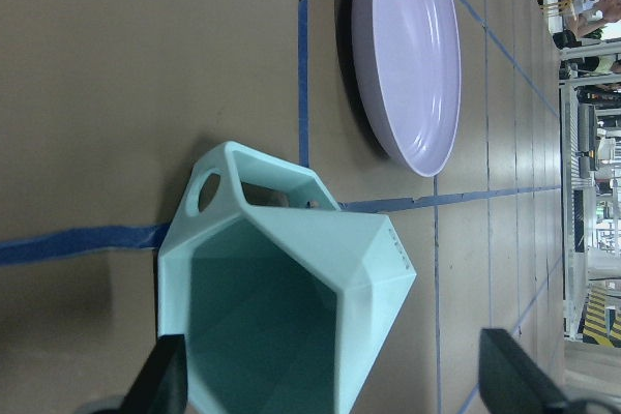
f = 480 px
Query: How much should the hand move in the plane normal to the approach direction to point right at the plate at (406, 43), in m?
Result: Shift 0.081 metres right and 0.135 metres up.
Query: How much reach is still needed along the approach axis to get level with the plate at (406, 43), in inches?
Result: I'd say 10.3 inches.
